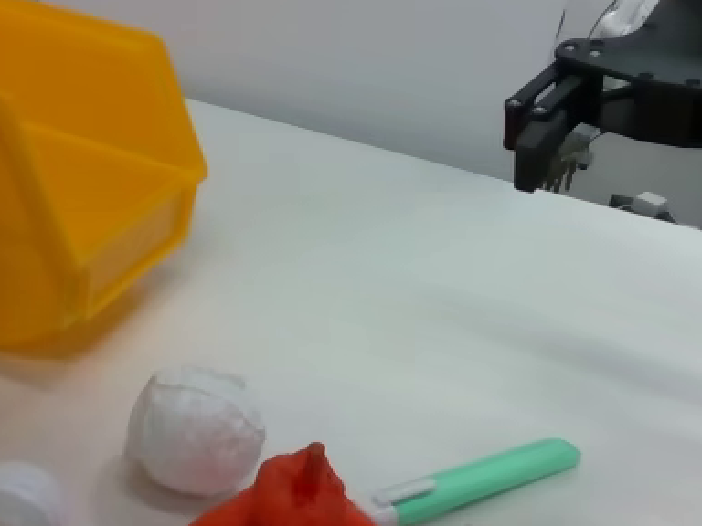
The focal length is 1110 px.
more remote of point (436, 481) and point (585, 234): Point (585, 234)
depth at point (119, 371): 480 millimeters
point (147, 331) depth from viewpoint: 518 millimeters
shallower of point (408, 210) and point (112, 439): Point (112, 439)
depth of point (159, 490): 411 millimeters
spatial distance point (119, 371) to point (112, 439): 52 millimeters
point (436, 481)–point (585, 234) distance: 375 millimeters
